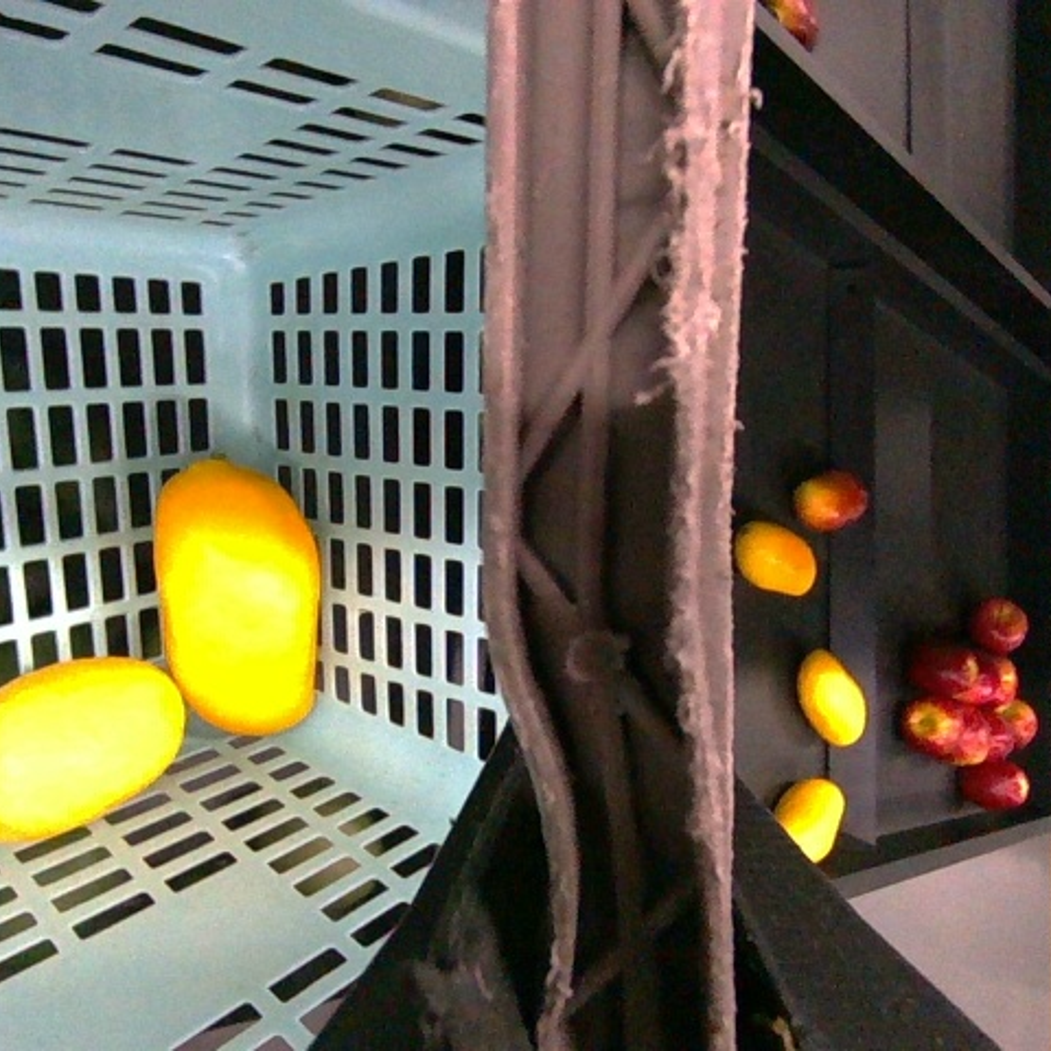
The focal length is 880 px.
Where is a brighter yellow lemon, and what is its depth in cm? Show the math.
Pixel: (53, 749)
Edge pixels: (19, 677), (91, 819)
Apparent size = √((91 − 19)² + (819 − 677)²) = 159 px
Real size ≈ 5.3 cm
Depth = focal length × real size / apparent size = 880 × 5.3 / 159 = 29.3 cm
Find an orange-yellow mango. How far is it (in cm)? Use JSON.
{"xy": [237, 590], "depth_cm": 30.4}
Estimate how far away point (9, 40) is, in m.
0.167
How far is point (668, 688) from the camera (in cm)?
6.9
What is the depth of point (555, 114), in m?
0.072
